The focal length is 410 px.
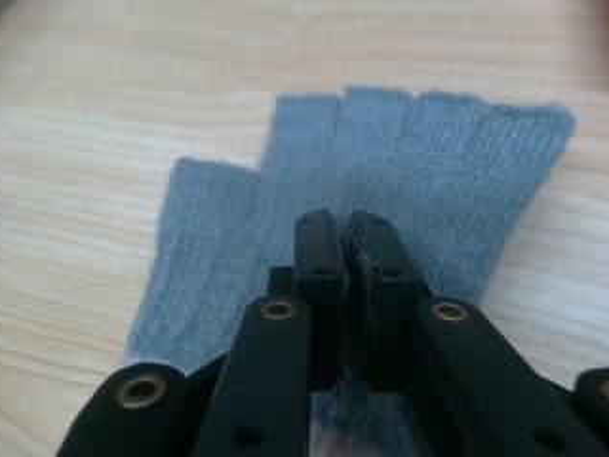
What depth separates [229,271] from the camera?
0.337 ft

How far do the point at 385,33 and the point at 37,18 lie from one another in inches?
7.56

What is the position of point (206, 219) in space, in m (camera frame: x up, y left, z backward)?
(0.002, 0.027, -0.113)

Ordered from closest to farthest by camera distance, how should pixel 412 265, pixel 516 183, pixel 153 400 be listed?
pixel 153 400 → pixel 412 265 → pixel 516 183

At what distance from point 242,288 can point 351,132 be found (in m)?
0.056

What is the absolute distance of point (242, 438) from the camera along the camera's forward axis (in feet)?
0.161

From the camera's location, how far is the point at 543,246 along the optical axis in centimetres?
12.1

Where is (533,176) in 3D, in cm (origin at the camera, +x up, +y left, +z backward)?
(1.3, -5.9, -10.7)

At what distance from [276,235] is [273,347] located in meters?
0.047

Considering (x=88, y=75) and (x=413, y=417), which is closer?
(x=413, y=417)

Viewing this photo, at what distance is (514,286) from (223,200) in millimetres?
85

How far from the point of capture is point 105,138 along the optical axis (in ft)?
0.560

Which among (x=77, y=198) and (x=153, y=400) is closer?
(x=153, y=400)

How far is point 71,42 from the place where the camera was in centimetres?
20.8

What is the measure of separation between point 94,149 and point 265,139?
73mm

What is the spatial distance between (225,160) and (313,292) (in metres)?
0.093

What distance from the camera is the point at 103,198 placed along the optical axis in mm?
155

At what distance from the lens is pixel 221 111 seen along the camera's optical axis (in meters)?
0.168

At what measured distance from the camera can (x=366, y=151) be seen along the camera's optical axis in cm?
11.6

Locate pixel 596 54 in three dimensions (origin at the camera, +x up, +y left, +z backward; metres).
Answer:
(0.064, -0.107, -0.152)

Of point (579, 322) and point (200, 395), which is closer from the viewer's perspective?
point (200, 395)

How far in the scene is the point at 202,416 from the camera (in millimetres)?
62

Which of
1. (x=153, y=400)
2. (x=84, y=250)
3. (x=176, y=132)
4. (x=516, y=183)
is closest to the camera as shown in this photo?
(x=153, y=400)
